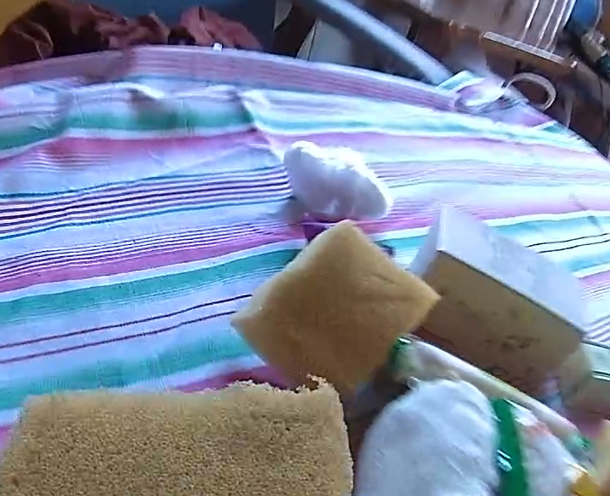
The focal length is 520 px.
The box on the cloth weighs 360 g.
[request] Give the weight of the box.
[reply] 360 g
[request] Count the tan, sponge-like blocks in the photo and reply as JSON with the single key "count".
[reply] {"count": 2}
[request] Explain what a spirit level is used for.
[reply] A spirit level is used to check whether a surface is perfectly horizontal or vertical.
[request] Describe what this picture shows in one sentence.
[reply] Tan sponge-like blocks, a box, white fluffy-looking items and other small things sit on a colorful striped cloth.
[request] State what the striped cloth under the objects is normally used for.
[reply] A cloth like this is normally used to cover and protect a surface such as a table.
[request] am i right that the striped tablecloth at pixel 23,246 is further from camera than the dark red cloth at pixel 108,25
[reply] No.
